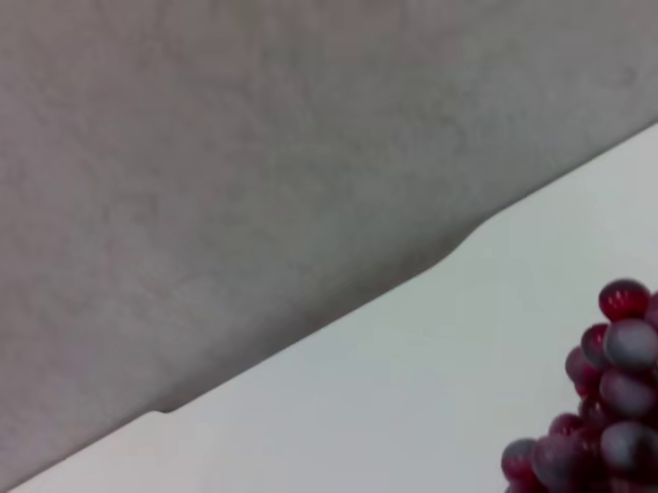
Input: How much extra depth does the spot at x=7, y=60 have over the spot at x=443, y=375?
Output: Looks like 87 mm.
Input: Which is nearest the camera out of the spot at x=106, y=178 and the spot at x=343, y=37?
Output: The spot at x=343, y=37, it seems.
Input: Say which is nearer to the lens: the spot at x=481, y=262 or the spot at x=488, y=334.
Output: The closer one is the spot at x=488, y=334.
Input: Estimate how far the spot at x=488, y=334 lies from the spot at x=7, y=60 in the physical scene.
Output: My estimate is 398 mm.
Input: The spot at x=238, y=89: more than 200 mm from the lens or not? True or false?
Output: true
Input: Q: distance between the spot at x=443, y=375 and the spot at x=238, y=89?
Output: Somewhere around 254 mm.
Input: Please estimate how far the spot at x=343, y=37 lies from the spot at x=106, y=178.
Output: Around 225 mm.
